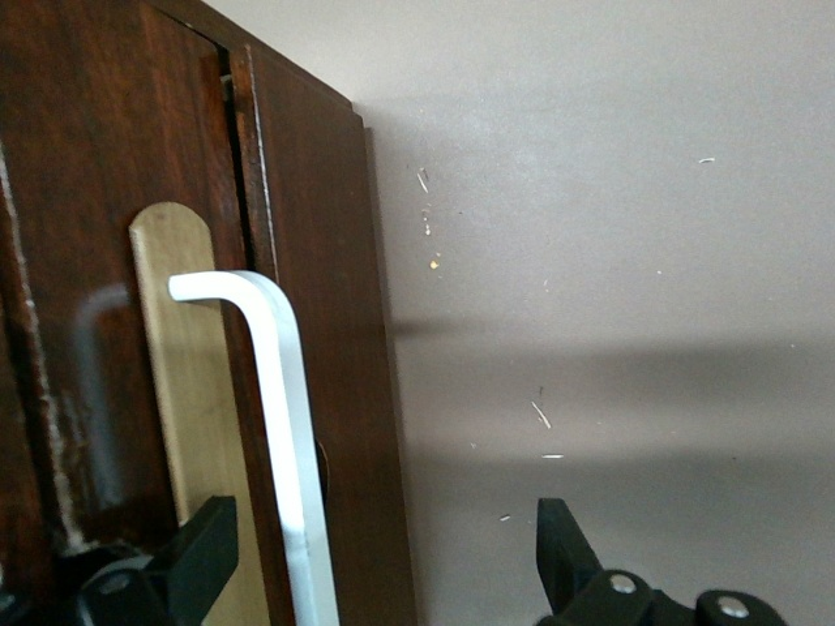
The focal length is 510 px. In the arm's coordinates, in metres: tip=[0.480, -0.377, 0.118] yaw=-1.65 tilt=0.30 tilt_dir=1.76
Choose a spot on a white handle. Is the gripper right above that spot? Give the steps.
White handle: at (258, 299)
Where the gripper would land: (467, 392)
Error right in the image ~ -0.024 m
Error up in the image ~ 0.072 m
Image right, in the arm's axes = (cos(yaw), sin(yaw)) = (cos(-1.65), sin(-1.65)) = (-0.079, -0.997)
Image up, in the arm's axes = (-sin(yaw), cos(yaw)) = (0.997, -0.079)
Move = error right * image right + error up * image up = -0.024 * (-0.079, -0.997) + 0.072 * (0.997, -0.079) = (0.074, 0.018) m
New position = tip + move = (0.480, -0.377) + (0.074, 0.018) = (0.554, -0.359) m
Length of the move = sqrt(0.074**2 + 0.018**2) = 0.076 m
Lined up (within 0.02 m)? 0.076 >= 0.02, so no
